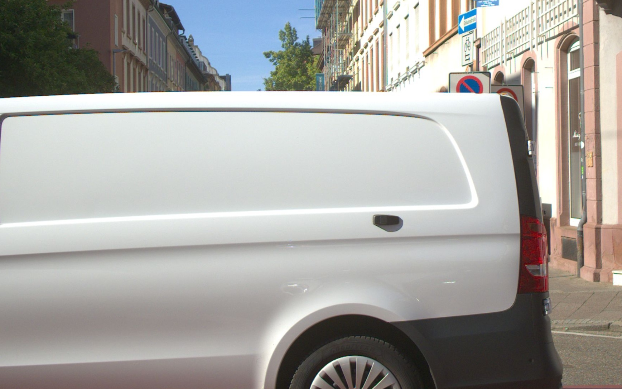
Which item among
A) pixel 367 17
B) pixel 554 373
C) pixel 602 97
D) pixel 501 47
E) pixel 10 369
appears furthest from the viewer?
pixel 367 17

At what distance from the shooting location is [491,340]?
5783mm

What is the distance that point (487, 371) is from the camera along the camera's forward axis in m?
6.06

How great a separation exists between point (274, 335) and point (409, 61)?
122ft

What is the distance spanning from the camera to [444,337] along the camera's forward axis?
6065mm

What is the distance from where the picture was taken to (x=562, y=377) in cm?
580

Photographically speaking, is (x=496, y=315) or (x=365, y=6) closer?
(x=496, y=315)

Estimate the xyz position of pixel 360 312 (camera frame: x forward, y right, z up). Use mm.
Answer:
(5889, 235, -562)

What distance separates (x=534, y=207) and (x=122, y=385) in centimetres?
220

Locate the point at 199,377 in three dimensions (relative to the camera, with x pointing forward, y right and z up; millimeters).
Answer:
(6013, -544, -888)

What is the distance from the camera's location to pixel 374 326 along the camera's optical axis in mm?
5896

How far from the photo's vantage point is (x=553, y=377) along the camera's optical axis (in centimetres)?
579

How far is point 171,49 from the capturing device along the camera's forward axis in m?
79.5

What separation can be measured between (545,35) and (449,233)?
14.7m

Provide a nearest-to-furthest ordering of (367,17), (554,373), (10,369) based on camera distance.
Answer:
(554,373) < (10,369) < (367,17)

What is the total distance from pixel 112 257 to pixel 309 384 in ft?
3.77

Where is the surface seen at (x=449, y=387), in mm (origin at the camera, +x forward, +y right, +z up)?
(5817, 656, -907)

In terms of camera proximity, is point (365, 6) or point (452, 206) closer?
point (452, 206)

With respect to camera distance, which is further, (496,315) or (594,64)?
(594,64)

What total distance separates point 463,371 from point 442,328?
279 millimetres

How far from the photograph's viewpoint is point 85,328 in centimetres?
605

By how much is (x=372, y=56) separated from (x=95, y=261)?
53618 mm

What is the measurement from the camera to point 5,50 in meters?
28.0
